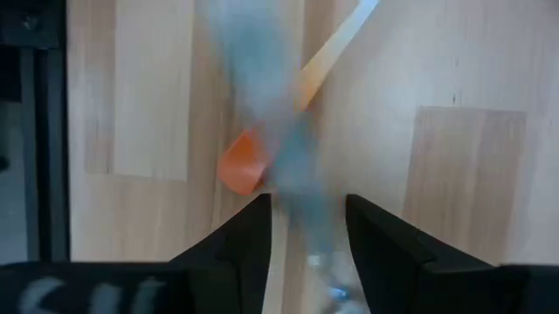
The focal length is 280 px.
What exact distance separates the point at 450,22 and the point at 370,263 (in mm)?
82

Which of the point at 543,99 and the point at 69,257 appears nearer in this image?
the point at 543,99

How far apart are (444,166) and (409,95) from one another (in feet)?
0.090

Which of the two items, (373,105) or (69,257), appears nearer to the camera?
(373,105)

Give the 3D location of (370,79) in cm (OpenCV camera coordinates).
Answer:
(3.0, -2.8, 9.8)

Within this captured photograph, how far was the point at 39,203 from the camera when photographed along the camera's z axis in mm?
118

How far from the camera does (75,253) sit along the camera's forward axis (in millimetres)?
120

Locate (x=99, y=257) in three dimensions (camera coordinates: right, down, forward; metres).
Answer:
(-0.079, 0.042, 0.120)

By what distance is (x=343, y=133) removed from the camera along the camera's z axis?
102 millimetres

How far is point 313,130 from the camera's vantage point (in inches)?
4.04

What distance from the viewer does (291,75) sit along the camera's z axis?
0.101m

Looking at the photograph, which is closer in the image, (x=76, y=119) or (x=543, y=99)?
(x=543, y=99)

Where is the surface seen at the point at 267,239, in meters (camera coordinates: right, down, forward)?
(-0.005, 0.026, 0.091)

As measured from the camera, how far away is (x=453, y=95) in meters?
0.095

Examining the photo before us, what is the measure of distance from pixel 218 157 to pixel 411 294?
0.250 feet

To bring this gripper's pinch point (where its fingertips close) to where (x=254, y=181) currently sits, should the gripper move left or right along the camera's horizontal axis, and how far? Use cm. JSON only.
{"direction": "left", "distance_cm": 2.1}

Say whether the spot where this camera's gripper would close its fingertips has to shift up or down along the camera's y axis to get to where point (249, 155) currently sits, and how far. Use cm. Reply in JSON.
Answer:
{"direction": "up", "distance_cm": 2.0}

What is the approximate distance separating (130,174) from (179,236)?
0.106 feet

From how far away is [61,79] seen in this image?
11.1 cm

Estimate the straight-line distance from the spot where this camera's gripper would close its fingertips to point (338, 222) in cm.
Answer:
1.2

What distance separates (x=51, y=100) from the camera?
0.112m

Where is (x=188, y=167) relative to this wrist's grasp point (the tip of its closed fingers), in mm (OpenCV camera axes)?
(-48, -15, 1)

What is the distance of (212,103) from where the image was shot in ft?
0.348

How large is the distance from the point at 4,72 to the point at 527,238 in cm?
20.6

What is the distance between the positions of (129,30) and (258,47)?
0.050 m
